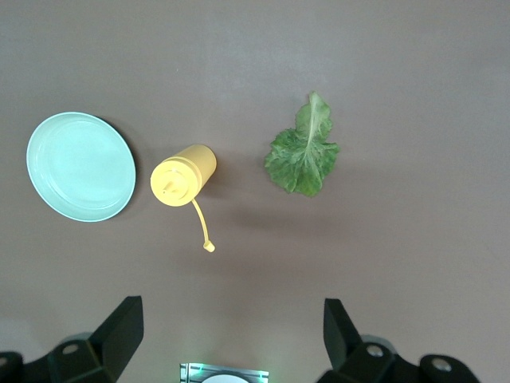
Input: With x set to the leaf's center column, would img[:, x:] contain the yellow squeeze bottle near (179,177)'s center?
Output: no
Input: Does nudging the leaf on its right side, as the camera sees it, move it closer or farther, relative to the yellow squeeze bottle near (179,177)?
Output: closer
